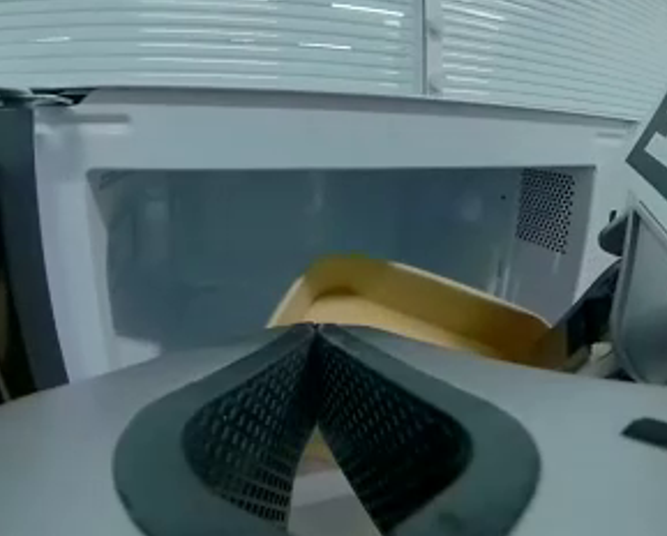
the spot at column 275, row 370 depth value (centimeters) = 9.7
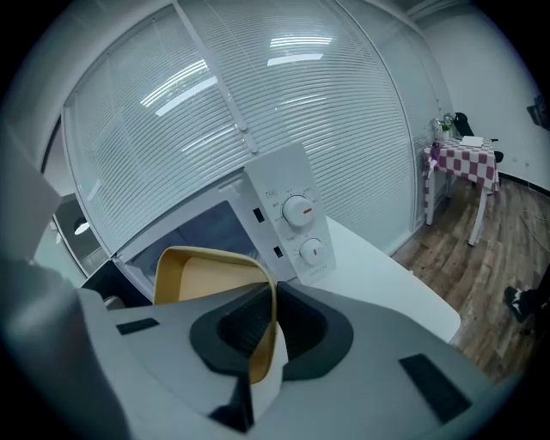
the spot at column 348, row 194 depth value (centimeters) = 60.9
